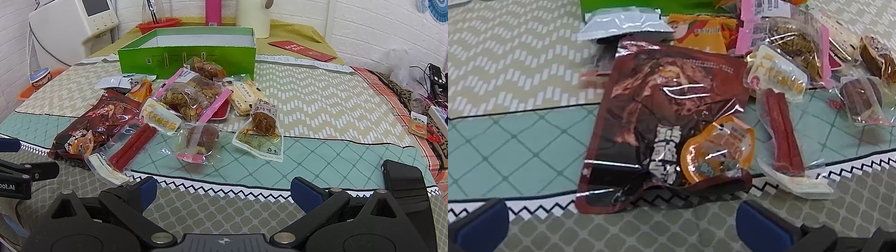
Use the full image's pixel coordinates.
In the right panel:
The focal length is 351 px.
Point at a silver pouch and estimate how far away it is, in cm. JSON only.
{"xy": [622, 24], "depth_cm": 28.4}
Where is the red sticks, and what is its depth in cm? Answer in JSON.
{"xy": [782, 132], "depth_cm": 21.4}
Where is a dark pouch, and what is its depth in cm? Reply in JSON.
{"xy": [662, 116], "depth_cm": 22.4}
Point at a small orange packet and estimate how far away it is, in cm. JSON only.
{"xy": [717, 151], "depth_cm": 18.8}
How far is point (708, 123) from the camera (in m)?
0.214
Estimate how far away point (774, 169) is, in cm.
19.4
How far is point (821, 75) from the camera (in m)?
0.261
